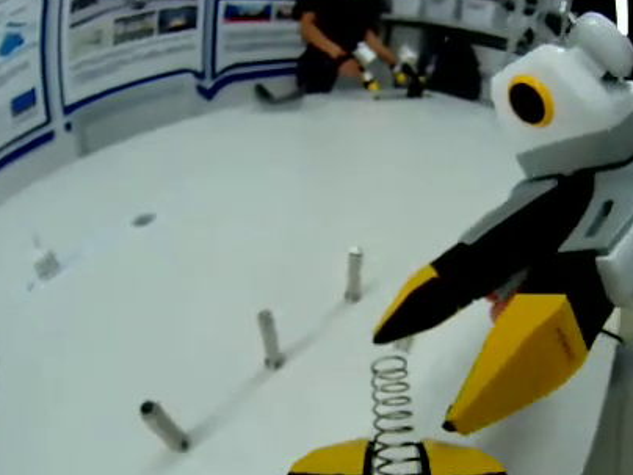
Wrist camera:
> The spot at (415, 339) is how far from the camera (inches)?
It's about 10.9 in away.
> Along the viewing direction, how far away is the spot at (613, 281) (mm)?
About 69 mm.
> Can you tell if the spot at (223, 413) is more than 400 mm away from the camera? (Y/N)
N
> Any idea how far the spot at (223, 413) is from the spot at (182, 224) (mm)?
My estimate is 290 mm.
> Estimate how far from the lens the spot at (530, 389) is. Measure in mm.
Depth: 74 mm.
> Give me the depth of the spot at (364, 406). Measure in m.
0.224 m, roughly.
